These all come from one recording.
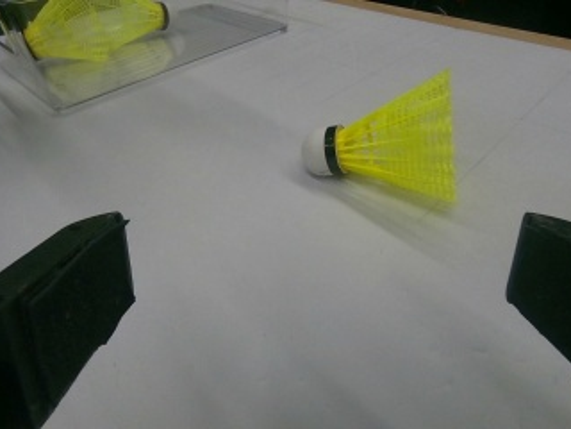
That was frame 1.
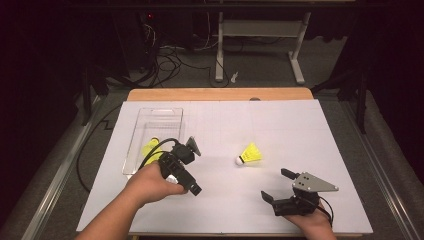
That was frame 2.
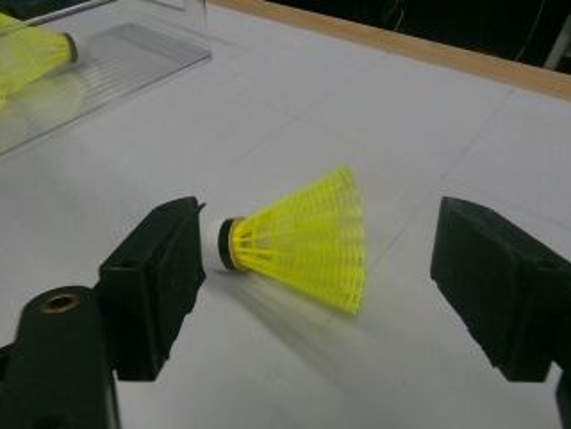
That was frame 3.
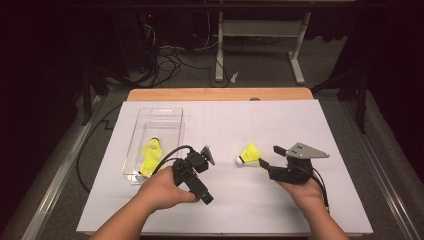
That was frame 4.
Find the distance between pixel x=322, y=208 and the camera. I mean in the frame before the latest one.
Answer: Depth: 158 mm.
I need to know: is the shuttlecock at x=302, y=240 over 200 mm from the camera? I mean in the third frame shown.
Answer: no
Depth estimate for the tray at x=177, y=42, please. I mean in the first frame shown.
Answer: Its depth is about 389 mm.
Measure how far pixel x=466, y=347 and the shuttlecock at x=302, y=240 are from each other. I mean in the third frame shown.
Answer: roughly 87 mm
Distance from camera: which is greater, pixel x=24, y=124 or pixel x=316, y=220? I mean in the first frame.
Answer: pixel x=24, y=124
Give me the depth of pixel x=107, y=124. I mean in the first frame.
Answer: 274 mm or so.
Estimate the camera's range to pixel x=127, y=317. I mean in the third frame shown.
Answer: About 71 mm.
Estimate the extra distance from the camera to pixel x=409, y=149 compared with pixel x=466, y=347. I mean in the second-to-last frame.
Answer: Around 100 mm deeper.
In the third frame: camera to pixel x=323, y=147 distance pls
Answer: Approximately 273 mm.
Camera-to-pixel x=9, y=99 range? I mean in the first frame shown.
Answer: Around 310 mm.
